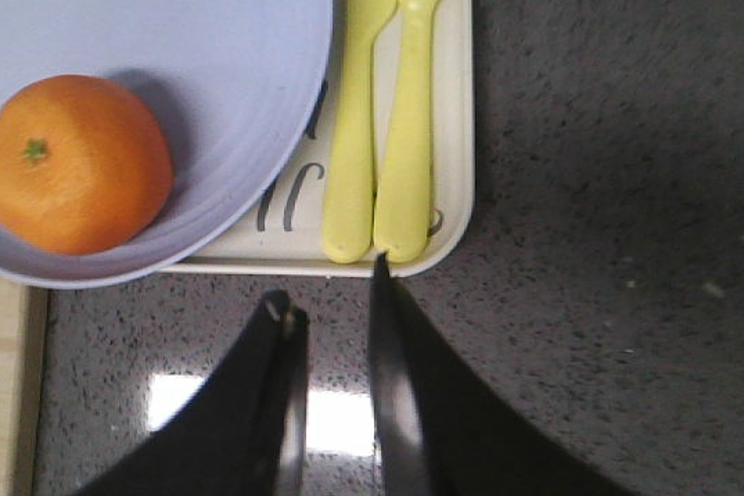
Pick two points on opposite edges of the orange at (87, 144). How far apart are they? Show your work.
True size ≈ 6.9 cm
Opposite edges: (37, 246), (117, 84)
Size in pixels = √((117 - 37)² + (246 - 84)²) = 181 px
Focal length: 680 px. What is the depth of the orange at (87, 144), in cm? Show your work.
Distance = focal length × true size / size in pixels = 680 × 6.9 / 181 = 25.9 cm
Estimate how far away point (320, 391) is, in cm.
28.2
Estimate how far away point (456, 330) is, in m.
0.274
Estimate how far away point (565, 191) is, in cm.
27.1
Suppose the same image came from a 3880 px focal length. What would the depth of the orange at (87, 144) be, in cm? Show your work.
Distance = focal length × true size / size in pixels = 3880 × 6.9 / 181 = 147.9 cm
